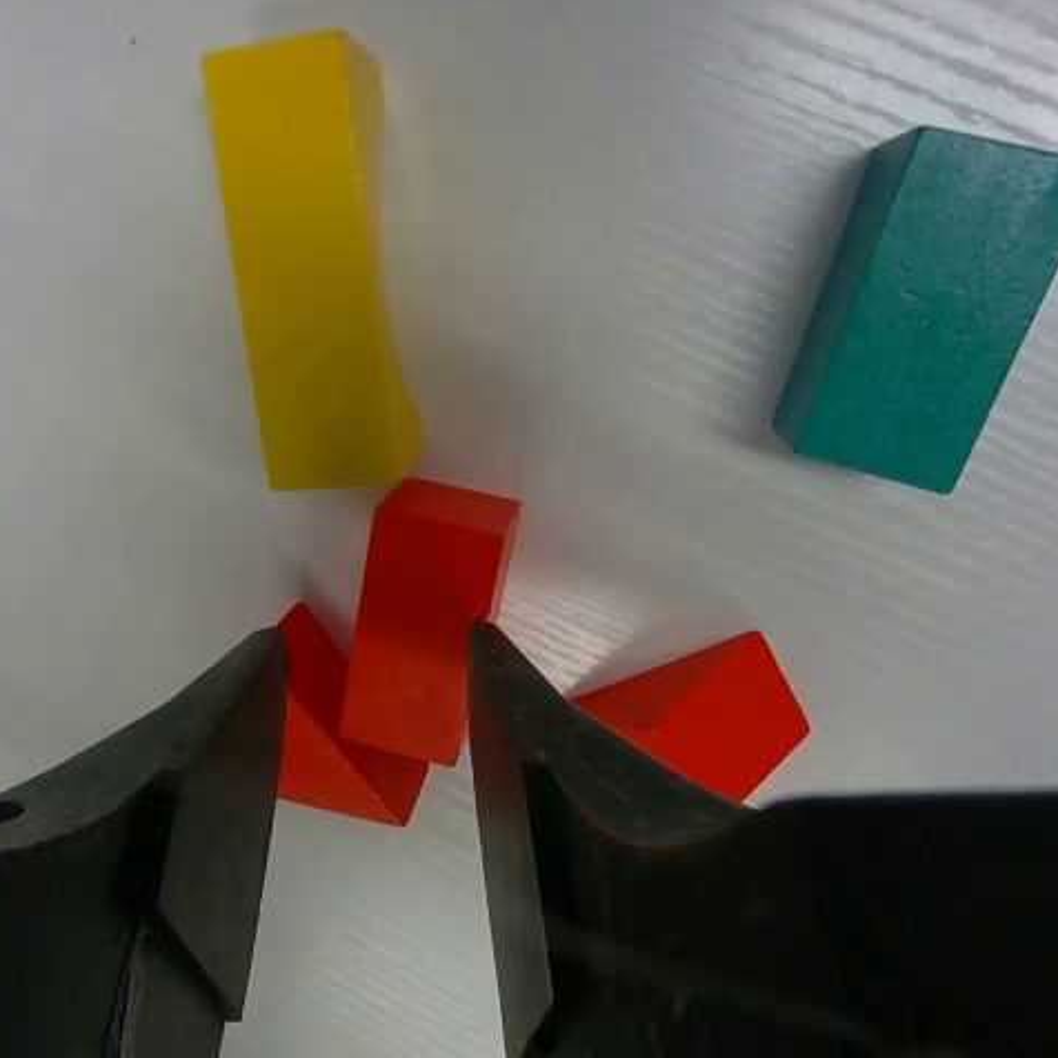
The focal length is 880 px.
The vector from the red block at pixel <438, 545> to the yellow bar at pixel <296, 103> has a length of 7.8 centimetres.
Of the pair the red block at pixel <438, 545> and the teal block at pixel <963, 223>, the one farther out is the red block.
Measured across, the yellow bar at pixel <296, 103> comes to 2.5 centimetres.
